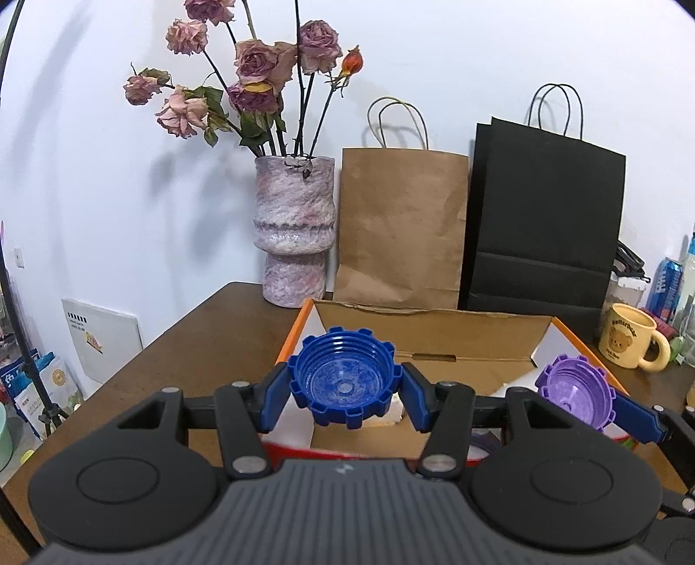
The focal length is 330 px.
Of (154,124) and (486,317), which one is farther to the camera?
(154,124)

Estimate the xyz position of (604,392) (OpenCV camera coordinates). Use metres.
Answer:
(0.152, 0.060, 0.138)

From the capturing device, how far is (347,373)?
154 millimetres

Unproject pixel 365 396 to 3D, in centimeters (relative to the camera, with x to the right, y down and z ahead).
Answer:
(0.9, 4.8, 14.3)

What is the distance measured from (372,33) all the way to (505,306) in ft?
1.703

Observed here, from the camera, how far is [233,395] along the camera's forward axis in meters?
0.094

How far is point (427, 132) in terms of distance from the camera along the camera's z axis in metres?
0.488

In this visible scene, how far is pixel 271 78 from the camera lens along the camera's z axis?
0.326 metres

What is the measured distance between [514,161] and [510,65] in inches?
8.57

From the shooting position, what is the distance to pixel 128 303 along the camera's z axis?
2.464 feet

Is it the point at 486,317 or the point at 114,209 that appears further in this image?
the point at 114,209

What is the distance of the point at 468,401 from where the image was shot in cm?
9.1

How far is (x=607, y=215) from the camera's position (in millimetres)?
377

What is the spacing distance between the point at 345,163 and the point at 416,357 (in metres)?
0.326

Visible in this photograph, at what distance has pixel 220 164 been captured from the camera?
22.71 inches

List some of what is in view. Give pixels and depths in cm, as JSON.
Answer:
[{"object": "orange cardboard box", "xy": [434, 321], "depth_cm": 39.1}, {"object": "purple cap", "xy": [573, 391], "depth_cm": 14.9}, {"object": "black paper bag", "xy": [542, 226], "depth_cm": 41.3}, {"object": "blue notched cap", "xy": [342, 376], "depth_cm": 15.3}, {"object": "brown paper bag", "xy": [401, 226], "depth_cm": 49.5}]

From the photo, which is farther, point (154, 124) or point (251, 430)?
point (154, 124)

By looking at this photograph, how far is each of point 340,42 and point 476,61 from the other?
0.796 feet
